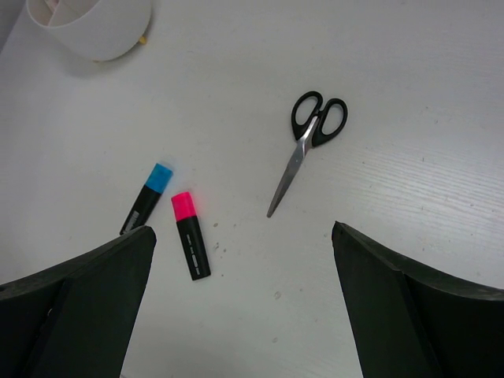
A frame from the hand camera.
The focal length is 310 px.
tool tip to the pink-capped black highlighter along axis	12.5 cm
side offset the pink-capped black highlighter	Left by 7.2 cm
